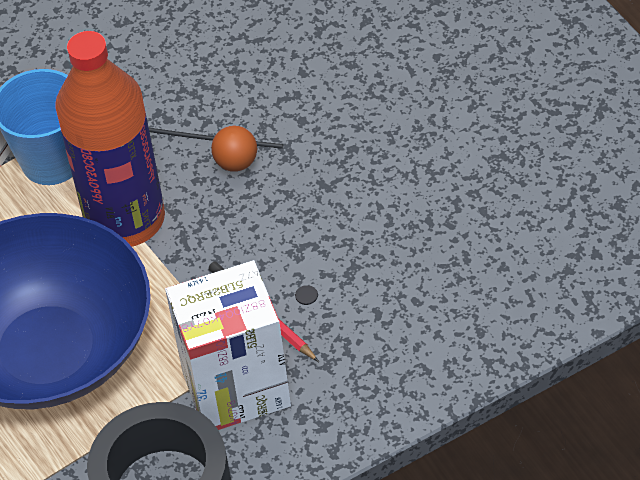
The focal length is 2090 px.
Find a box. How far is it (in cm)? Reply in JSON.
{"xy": [229, 345], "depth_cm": 156.9}
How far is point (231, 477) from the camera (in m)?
1.628
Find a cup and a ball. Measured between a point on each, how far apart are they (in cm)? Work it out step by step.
Cup: at (32, 119), depth ≈ 182.4 cm
Ball: at (234, 148), depth ≈ 178.5 cm
Offset in the image plane ≈ 18.0 cm
Depth offset = 182.4 - 178.5 = 3.9 cm
Distance = √(offset in the image plane² + depth offset²) = √(18.0² + 3.9²) = 18.4 cm
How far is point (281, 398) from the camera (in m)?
1.647
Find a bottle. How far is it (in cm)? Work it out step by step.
Location: (109, 143)
Edges: (66, 149), (148, 129)
Size in the image = √((148 - 66)² + (149 - 129)²) = 84 px
Physical size ≈ 6.9 cm
Distance = focal length · physical size / size in the image = 2090 · 6.9 / 84 = 171.7 cm
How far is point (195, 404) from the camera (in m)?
1.653
